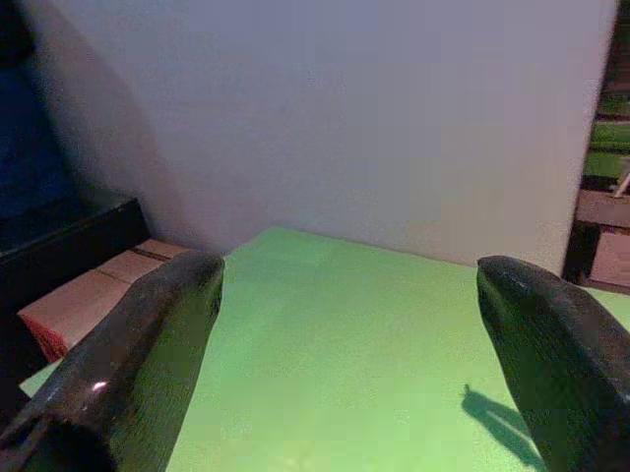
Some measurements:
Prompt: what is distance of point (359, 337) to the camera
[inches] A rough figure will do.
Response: 18 inches

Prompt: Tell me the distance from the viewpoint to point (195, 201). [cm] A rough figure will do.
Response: 85 centimetres

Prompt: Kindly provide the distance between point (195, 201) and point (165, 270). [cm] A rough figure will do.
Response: 81 centimetres

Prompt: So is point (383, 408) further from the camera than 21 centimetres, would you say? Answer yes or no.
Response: Yes

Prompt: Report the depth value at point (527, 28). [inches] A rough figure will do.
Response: 16 inches

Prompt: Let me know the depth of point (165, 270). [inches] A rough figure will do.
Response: 3 inches

